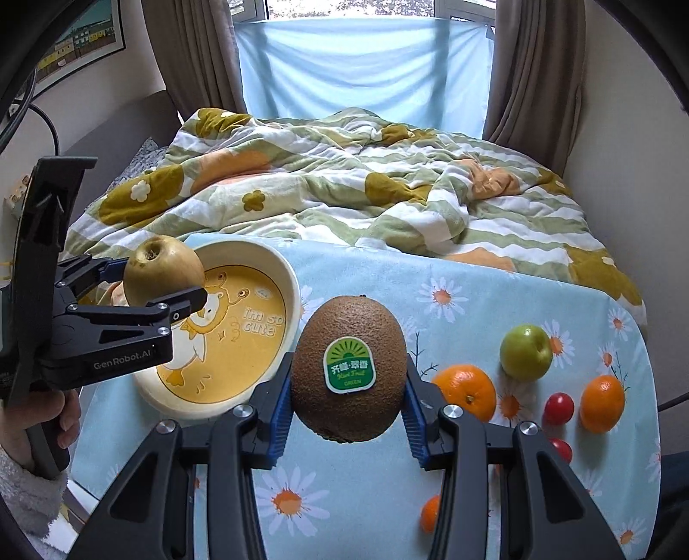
Query: Sweeping the green apple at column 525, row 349 farther from the brown kiwi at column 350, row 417: fingers go on which side of the green apple, right or left, in the camera view?
Result: left
Query: If you ran a tape measure from the lens to each object, which of the green apple or the brown kiwi would give the larger reading?
Result: the green apple
Query: From the camera's viewpoint, would 'go left of the brown kiwi' be a good hint for finding the green apple?
Result: no
Query: Dragging both straight at the camera, does the green apple reach it after the brown kiwi?
Result: yes
